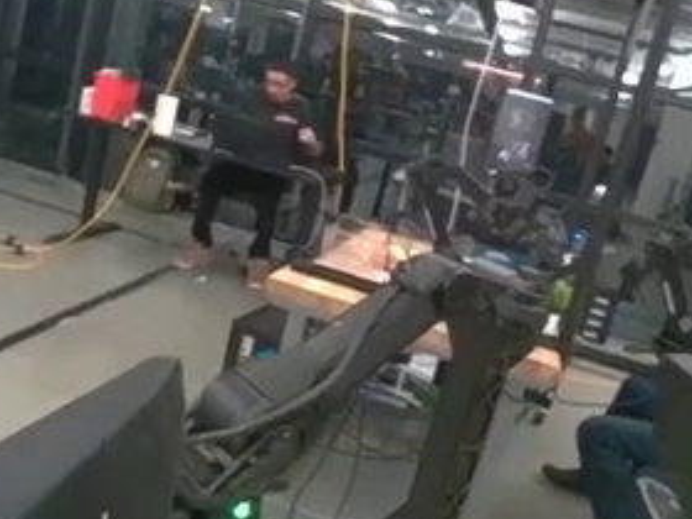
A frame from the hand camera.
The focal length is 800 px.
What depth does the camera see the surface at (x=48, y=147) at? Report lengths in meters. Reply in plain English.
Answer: The surface at (x=48, y=147) is at a depth of 5.16m.
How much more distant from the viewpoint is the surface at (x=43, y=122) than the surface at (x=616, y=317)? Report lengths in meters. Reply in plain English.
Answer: The surface at (x=43, y=122) is more remote from the camera than the surface at (x=616, y=317) by 2.71m.
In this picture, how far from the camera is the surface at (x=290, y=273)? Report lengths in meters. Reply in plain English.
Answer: The surface at (x=290, y=273) is at a depth of 2.15m.
